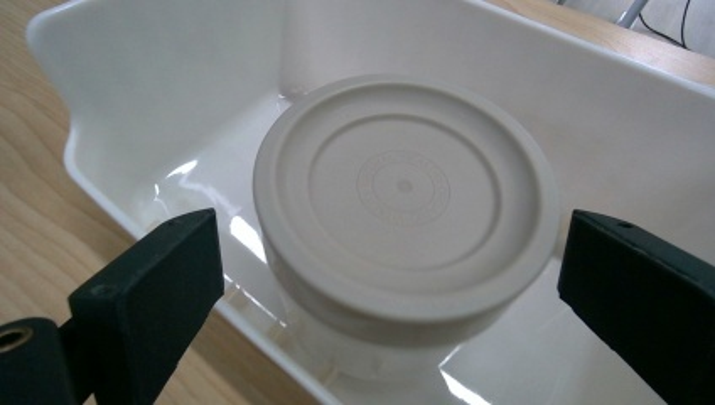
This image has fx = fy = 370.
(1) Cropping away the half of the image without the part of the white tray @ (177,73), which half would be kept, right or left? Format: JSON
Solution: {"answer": "left"}
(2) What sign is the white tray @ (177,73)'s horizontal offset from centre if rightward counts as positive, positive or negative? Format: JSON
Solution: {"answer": "negative"}
